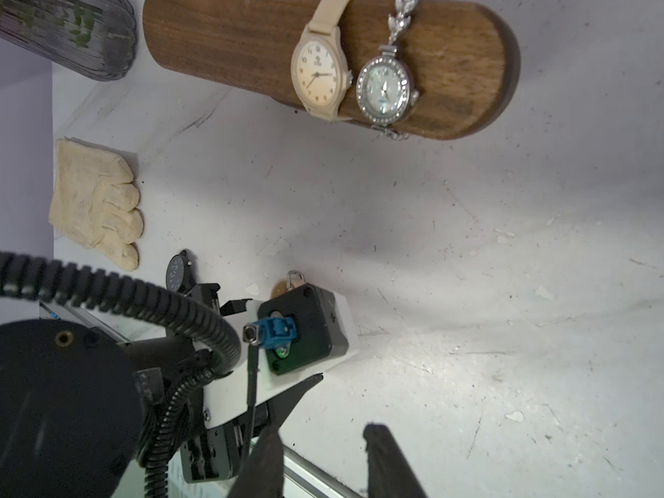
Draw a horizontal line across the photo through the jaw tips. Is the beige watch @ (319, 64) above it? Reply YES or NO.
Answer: YES.
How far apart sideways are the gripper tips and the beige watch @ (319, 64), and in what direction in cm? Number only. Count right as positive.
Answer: -0.3
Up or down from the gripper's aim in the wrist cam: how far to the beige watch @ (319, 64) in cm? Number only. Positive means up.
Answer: 8.9
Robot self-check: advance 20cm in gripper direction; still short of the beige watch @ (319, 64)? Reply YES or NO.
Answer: NO.
